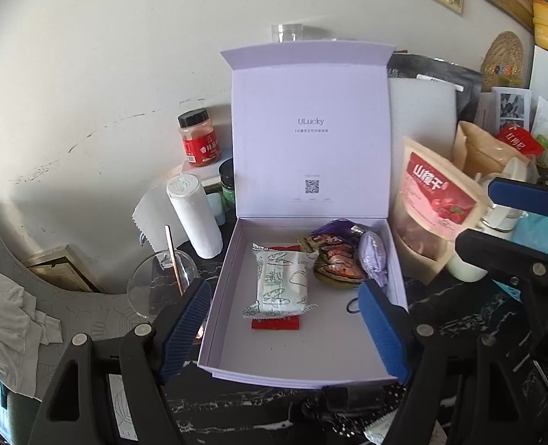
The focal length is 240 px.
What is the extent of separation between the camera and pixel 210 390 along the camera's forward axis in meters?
0.237

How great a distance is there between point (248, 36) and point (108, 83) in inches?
11.69

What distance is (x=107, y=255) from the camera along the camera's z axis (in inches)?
24.97

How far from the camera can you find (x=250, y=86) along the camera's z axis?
0.303 m

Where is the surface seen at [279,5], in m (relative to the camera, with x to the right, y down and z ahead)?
(0.005, -0.405, 0.316)

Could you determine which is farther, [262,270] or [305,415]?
[262,270]

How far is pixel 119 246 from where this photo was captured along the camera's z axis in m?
0.622

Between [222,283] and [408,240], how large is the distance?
0.251 meters

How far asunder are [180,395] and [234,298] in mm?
159

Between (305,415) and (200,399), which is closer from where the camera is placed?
(305,415)

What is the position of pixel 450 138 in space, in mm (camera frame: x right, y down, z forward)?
(257, -122, 269)

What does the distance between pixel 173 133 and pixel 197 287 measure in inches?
17.78

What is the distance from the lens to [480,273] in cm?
25.7

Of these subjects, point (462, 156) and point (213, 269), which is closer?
point (462, 156)

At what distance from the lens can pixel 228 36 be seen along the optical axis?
346 mm

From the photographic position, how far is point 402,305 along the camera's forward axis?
241mm

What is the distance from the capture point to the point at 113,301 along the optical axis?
0.639 m

